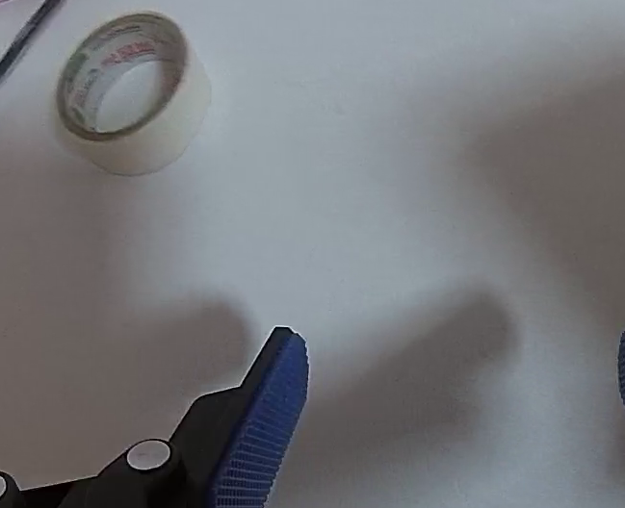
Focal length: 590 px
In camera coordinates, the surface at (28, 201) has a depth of 18 centimeters.
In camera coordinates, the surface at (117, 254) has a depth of 17 centimeters.
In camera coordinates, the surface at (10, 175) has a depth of 19 centimeters.
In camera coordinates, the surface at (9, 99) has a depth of 20 centimeters.
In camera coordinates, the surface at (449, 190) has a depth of 16 centimeters.
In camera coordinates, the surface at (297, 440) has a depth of 15 centimeters.
